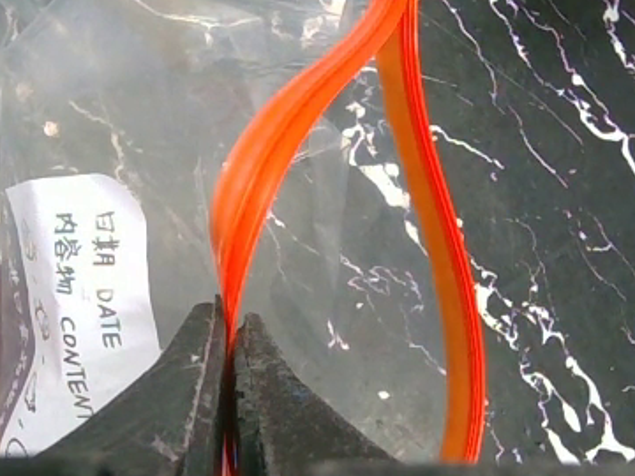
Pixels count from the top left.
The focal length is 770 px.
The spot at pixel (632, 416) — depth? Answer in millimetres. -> 400
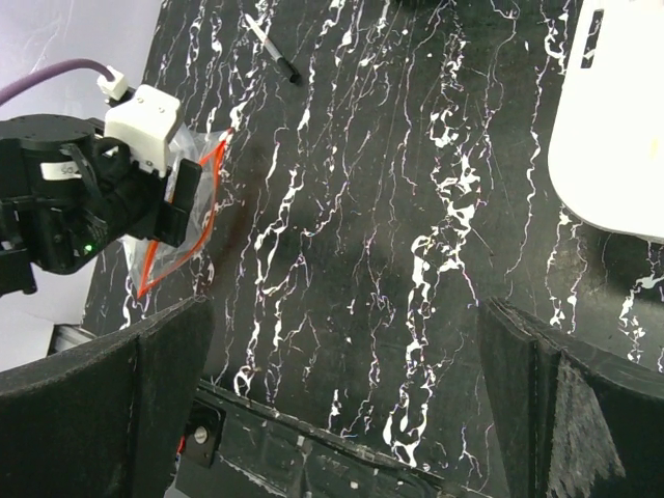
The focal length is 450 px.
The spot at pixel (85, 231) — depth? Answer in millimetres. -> 378
